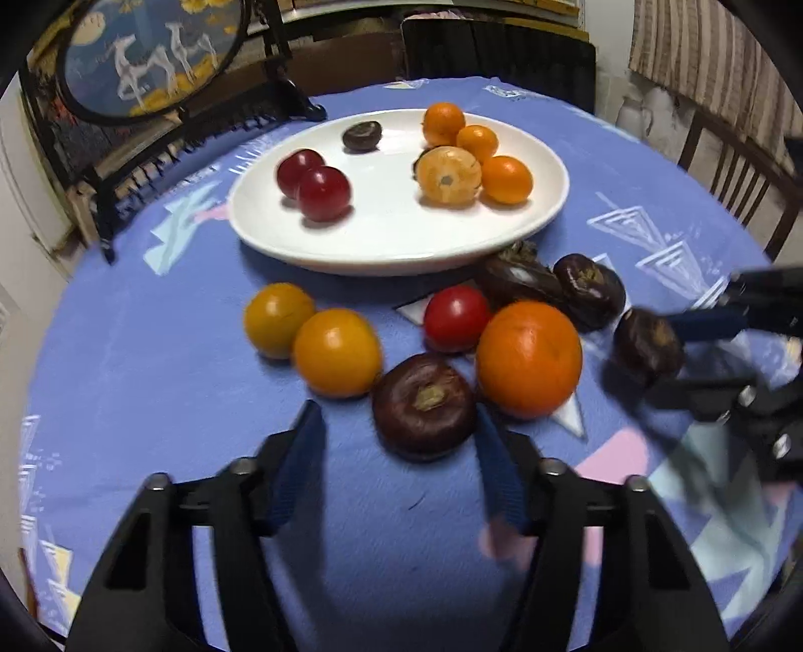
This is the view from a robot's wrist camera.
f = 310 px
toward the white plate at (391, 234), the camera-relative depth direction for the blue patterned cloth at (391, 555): farther
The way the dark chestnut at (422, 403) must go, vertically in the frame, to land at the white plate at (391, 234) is up.
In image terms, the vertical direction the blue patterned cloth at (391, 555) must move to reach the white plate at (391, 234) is up.
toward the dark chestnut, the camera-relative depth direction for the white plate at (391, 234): closer
